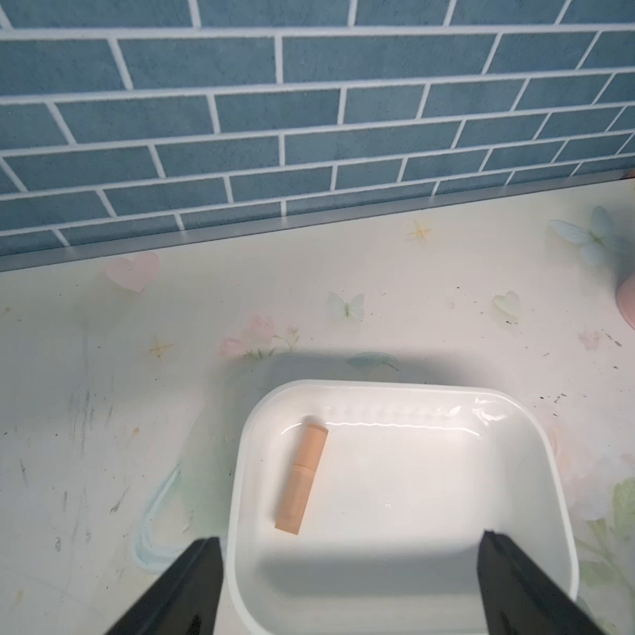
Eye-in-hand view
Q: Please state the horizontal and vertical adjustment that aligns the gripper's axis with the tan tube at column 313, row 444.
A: Left 31 mm, then down 127 mm.
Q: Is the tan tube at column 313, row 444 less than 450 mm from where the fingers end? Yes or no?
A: Yes.
